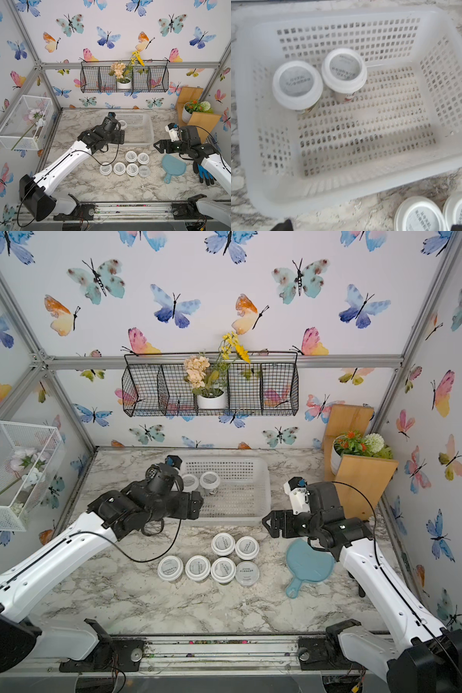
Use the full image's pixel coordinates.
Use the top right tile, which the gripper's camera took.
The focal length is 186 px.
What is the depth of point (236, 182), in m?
0.300
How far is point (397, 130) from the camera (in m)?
0.367
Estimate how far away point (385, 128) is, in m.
0.364
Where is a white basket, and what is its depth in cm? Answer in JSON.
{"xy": [458, 93], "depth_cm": 30.9}
